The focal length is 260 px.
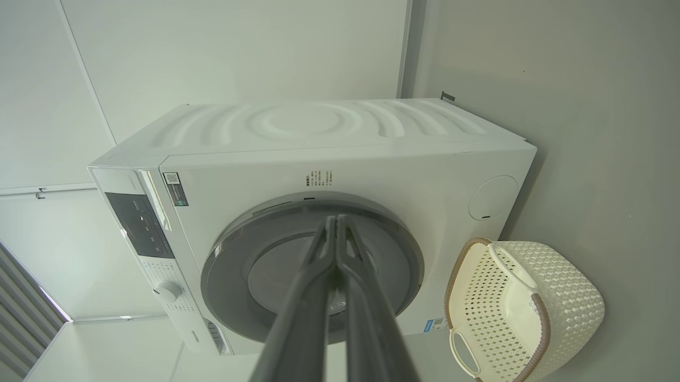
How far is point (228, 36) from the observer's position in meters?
0.86

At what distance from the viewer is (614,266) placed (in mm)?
388

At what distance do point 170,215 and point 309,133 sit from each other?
28.7cm

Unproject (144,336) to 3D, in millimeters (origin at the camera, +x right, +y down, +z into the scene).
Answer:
(-978, 745, 1295)

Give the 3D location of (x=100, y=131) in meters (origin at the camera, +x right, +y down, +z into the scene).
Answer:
(-0.875, -0.216, 0.942)

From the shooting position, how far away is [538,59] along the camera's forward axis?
0.51 meters

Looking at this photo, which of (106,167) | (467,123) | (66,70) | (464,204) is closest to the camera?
(106,167)

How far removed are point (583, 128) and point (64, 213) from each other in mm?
1704

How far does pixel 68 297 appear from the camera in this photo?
4.191 feet

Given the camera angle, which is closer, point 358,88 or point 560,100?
point 560,100

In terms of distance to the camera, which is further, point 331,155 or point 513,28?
point 513,28

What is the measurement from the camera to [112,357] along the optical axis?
1204 millimetres

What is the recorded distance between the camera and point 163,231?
45.7cm

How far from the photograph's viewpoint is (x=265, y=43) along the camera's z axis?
89.3cm

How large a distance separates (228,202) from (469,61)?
28.86 inches

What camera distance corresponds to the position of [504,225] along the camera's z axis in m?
0.62

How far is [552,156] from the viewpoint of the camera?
19.19 inches

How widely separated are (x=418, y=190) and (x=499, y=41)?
439mm

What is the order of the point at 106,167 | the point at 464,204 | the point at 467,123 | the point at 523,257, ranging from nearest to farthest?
the point at 106,167 → the point at 523,257 → the point at 464,204 → the point at 467,123

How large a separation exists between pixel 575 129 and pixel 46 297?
84.69 inches

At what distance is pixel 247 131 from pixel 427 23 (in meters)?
0.83

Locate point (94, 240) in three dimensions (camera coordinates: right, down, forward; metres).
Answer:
(-1.090, 0.225, 1.144)

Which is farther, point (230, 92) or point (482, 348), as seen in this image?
point (230, 92)
